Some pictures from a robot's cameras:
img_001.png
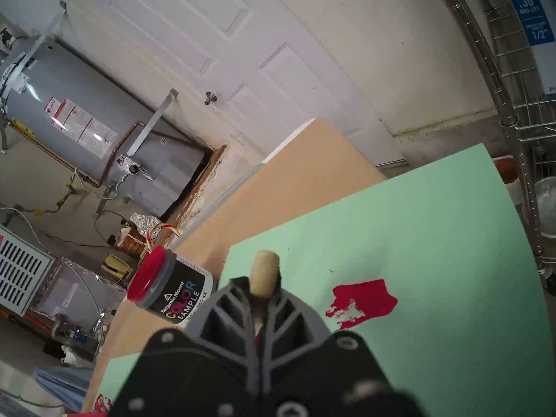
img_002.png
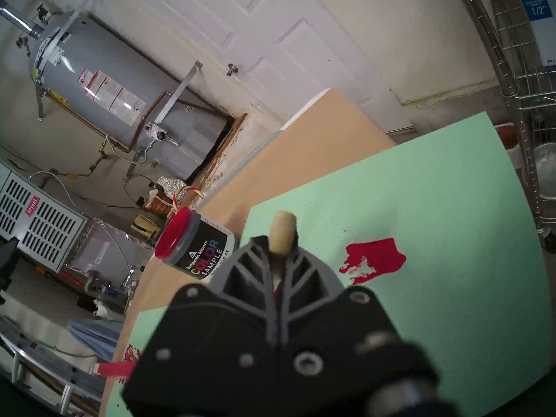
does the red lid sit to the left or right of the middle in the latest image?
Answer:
left
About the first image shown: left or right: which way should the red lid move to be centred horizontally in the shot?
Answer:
right
